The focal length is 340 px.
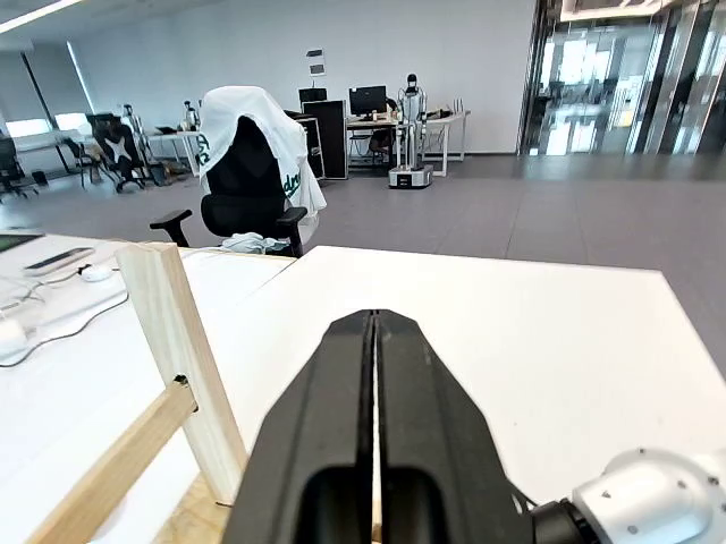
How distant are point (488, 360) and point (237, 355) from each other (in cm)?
30.2

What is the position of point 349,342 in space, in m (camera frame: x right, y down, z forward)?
(-0.004, 0.010, 0.072)

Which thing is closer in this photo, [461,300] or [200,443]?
[200,443]

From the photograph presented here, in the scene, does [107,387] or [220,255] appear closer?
[107,387]

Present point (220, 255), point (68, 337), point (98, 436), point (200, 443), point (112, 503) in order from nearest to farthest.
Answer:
point (112, 503) < point (200, 443) < point (98, 436) < point (68, 337) < point (220, 255)

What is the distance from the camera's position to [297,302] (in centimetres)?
52.1

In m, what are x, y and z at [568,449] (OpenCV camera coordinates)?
(0.173, 0.134, 0.300)

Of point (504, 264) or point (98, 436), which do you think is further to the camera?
point (504, 264)

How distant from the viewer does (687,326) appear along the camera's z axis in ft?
1.365

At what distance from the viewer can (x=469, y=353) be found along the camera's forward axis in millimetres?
406

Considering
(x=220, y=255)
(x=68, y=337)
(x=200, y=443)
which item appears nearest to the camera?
(x=200, y=443)

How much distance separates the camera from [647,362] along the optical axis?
376 millimetres

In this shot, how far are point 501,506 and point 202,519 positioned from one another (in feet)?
0.885

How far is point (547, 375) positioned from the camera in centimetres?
37.1

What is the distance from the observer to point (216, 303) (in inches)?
21.08

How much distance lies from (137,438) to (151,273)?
8.1 cm

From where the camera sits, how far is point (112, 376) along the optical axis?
413mm

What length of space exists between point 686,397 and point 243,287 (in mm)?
584

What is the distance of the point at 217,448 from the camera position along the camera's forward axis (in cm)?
21.9

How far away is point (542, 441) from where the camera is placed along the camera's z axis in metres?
0.308

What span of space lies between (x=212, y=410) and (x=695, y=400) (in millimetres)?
428

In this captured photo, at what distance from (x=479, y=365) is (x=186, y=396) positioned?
0.299m

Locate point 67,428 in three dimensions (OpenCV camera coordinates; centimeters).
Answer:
(-31.1, 13.7, 35.1)
